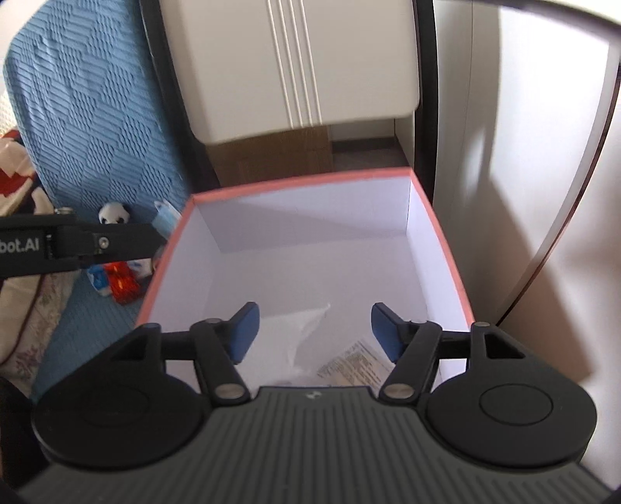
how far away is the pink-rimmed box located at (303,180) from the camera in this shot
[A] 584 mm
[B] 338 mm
B
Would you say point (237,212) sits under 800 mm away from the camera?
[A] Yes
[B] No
A
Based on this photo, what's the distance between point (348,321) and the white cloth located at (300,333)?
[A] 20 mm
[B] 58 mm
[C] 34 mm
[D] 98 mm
B
